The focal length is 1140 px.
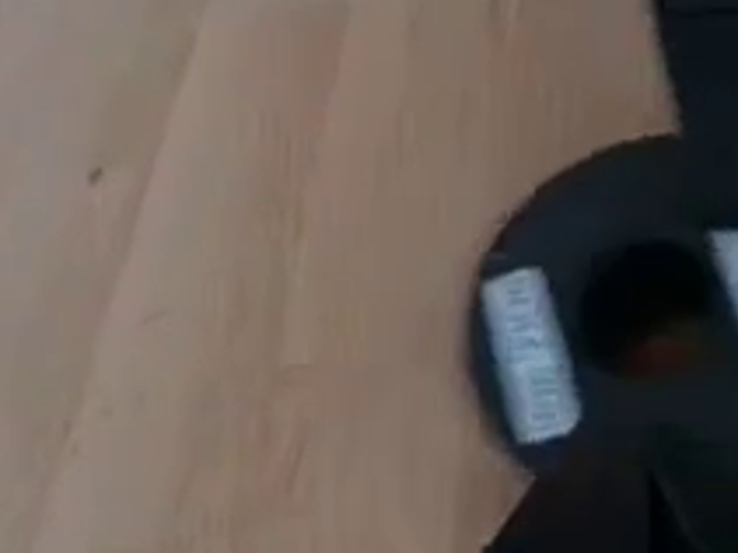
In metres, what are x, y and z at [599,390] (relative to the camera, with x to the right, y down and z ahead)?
(0.041, 0.020, 0.195)

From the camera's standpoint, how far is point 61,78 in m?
0.33

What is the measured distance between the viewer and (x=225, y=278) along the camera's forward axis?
0.27 m

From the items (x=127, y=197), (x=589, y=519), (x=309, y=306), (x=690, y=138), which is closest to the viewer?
(x=589, y=519)

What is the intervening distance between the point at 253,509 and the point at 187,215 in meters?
0.08

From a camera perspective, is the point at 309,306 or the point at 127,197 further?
the point at 127,197

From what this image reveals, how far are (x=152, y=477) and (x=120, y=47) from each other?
0.463 ft

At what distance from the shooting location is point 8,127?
325mm

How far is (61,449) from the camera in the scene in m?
0.26

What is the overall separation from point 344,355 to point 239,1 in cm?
13.0

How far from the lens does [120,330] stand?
272mm

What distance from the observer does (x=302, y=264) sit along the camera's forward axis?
26.9 centimetres

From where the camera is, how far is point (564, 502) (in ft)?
0.28

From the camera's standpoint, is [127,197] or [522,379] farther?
[127,197]

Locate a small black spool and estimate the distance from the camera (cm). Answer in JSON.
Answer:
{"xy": [662, 320], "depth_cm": 20.2}

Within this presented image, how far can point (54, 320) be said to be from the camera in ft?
0.92

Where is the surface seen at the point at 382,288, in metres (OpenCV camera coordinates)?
(0.004, 0.003, 0.259)

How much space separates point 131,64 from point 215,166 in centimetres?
5.3
